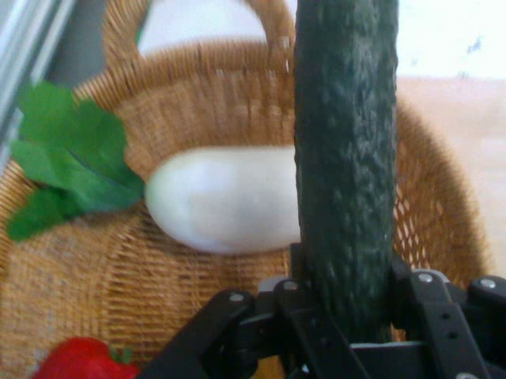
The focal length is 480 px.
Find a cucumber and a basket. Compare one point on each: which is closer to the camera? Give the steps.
Cucumber: pixel (345, 158), depth ≈ 13.2 cm
Basket: pixel (197, 119), depth ≈ 32.0 cm
Comparison: 13.2 < 32.0
Answer: cucumber
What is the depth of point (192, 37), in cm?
36.9
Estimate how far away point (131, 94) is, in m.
0.293
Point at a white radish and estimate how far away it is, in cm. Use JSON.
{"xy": [224, 197], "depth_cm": 25.9}
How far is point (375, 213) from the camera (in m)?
0.136
